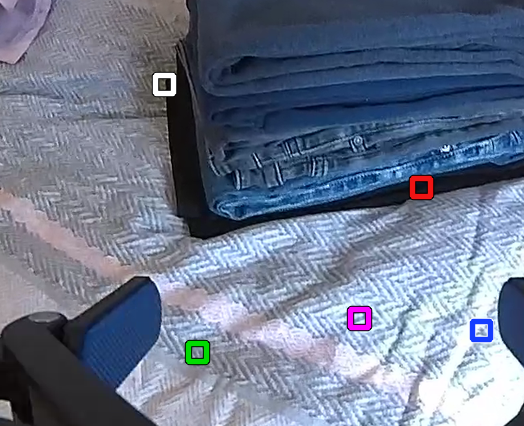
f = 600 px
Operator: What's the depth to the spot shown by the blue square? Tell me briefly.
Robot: That's 45.3 cm.
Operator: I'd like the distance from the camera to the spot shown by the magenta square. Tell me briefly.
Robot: I'd say 47.5 cm.
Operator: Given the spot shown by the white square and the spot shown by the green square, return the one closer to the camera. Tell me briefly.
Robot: Looks like the spot shown by the green square.
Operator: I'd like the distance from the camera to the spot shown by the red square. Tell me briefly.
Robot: It's about 51.6 cm away.
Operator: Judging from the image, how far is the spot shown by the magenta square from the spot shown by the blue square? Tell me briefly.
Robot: Best guess: 9.9 cm.
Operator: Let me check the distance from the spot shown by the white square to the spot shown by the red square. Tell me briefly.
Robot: I'd say 30.5 cm.
